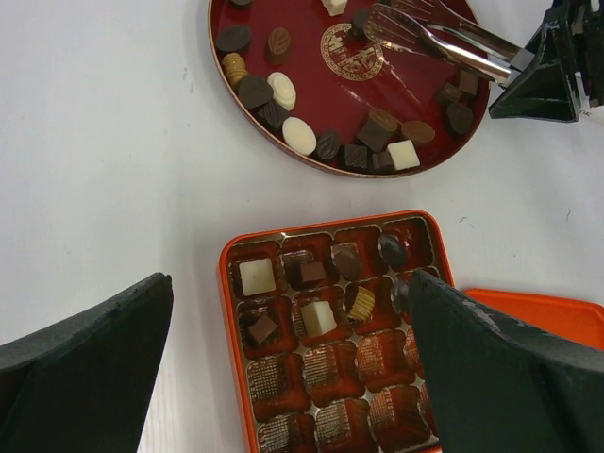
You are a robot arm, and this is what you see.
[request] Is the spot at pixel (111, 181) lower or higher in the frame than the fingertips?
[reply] Higher
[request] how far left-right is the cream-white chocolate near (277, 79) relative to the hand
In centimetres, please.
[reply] Left by 1.2 centimetres
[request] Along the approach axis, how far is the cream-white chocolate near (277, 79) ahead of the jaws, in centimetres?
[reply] 27.4 centimetres
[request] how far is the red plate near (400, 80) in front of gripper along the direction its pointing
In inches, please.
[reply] 12.4 inches
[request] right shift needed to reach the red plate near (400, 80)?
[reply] Yes
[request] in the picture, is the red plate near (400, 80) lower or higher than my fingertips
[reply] Higher
